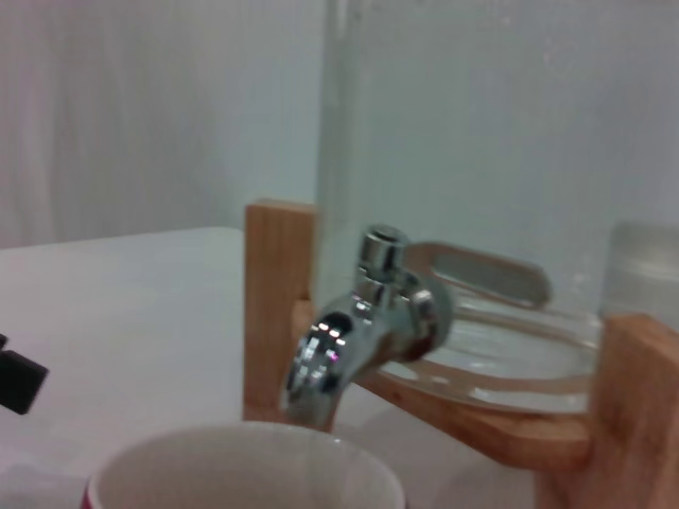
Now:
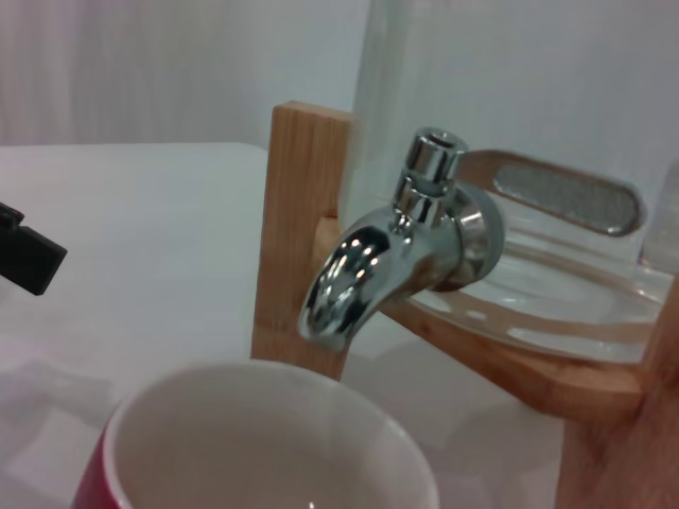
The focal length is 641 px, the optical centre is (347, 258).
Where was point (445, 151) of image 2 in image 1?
[390, 244]
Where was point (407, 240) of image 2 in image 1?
[367, 321]
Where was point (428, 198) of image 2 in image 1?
[381, 284]
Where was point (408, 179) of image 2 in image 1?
[362, 270]
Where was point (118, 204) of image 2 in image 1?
[104, 297]
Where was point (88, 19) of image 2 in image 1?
[67, 123]
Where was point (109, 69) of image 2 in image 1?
[89, 168]
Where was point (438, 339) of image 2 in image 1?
[409, 406]
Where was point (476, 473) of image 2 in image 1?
out of view
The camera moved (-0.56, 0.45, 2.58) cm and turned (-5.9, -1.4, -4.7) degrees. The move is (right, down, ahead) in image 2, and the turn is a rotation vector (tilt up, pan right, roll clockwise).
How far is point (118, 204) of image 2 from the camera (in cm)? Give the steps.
In image 1: (104, 297)
Lens distortion: small
With the camera's turn undone = (104, 297) rotated by (5.9, 1.4, 4.7) degrees = (122, 212)
Shift in y = 212 - 204 = 8 px, too small to triangulate
Estimated depth ≈ 55.1 cm
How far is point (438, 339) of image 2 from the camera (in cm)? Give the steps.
In image 1: (409, 406)
Lens distortion: small
With the camera's turn undone = (409, 406) rotated by (5.9, 1.4, 4.7) degrees = (414, 343)
Shift in x = 414 - 438 = -24 px
Pixels from centre = 414 - 347 = 67 px
Depth = (focal length × move right - pixels from centre × move ahead) / shift = (641 × (-0.56) - 67 × 2.58) / (-24) = (-358.96 - 172.86) / (-24) = -531.82 / (-24) = 22.2 cm
